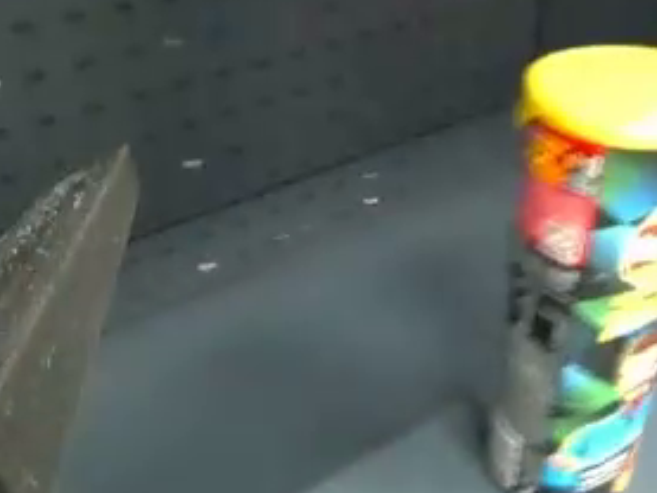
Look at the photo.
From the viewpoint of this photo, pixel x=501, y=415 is 354 mm away.
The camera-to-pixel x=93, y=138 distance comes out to 431 mm.
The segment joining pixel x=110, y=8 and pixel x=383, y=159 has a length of 228 mm.
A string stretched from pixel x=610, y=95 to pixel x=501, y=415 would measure 164 mm.
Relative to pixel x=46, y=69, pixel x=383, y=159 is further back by 160 mm.
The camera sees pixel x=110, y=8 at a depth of 397 mm.
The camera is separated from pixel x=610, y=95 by 253 mm.
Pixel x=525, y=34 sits 572 mm from the camera.
